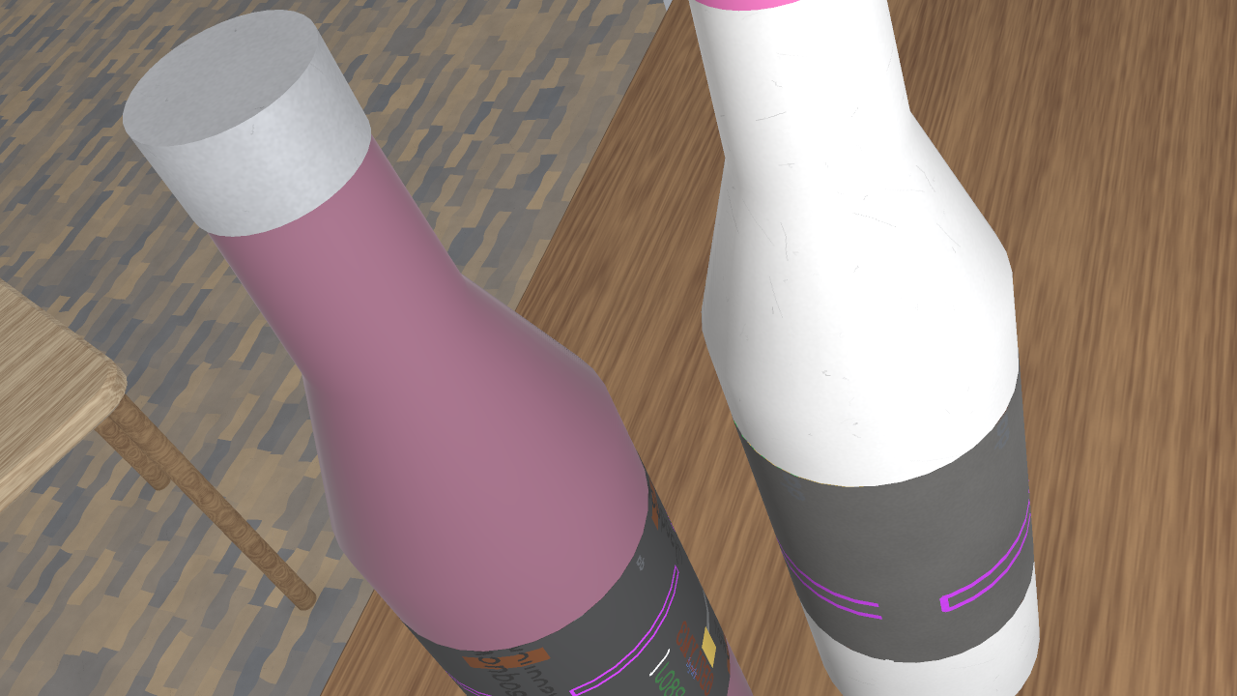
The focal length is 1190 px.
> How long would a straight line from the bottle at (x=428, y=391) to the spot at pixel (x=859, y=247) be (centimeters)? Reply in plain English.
I'd say 7.5 centimetres.
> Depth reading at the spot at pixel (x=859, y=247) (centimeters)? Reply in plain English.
That's 19.8 centimetres.
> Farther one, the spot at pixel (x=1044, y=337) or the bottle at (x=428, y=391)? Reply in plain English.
The spot at pixel (x=1044, y=337) sits farther back.
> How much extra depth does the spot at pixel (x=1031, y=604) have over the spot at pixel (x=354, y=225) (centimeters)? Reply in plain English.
The spot at pixel (x=1031, y=604) is farther by 12.0 centimetres.
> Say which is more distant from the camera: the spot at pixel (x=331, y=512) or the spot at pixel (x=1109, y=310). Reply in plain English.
The spot at pixel (x=1109, y=310) lies farther out.
